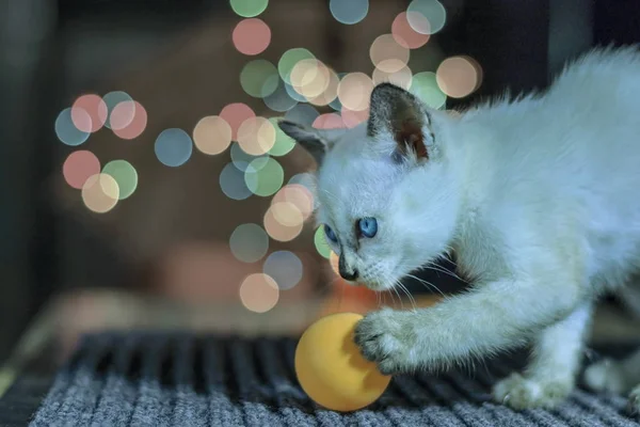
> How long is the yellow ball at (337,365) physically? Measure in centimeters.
4.0 centimetres.
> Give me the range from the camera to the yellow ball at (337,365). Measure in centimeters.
49.4 centimetres.
